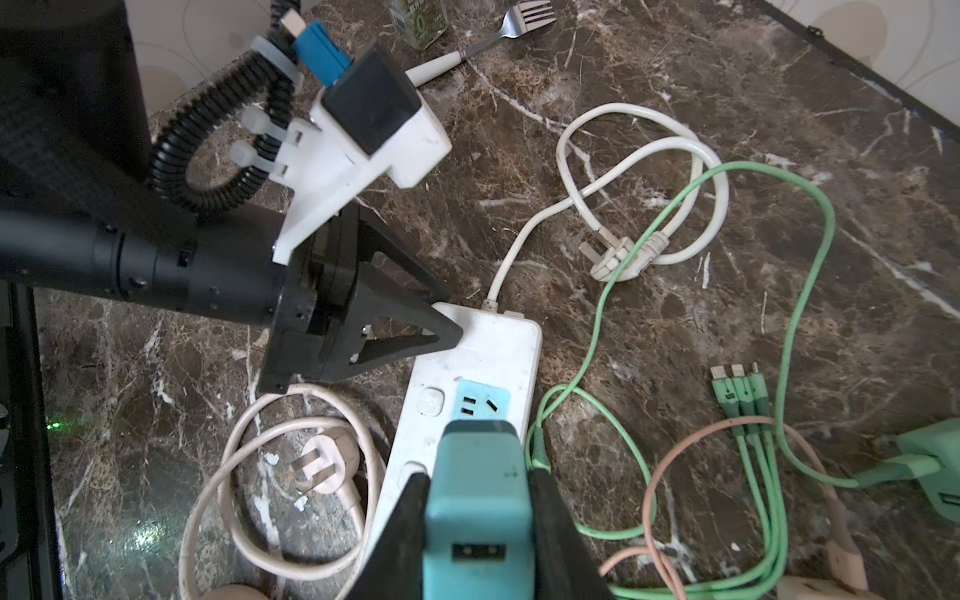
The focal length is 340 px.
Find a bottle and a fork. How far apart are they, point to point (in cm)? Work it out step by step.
Bottle: at (421, 21), depth ≈ 31.8 cm
Fork: at (515, 28), depth ≈ 31.2 cm
Gap across the image ≈ 8.8 cm
Depth gap = 31.8 - 31.2 = 0.6 cm
Distance = sqrt(gap across the image^2 + depth gap^2) = sqrt(8.8^2 + 0.6^2) = 8.8 cm
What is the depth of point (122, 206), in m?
0.118
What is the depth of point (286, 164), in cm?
14.5
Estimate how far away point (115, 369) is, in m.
0.295
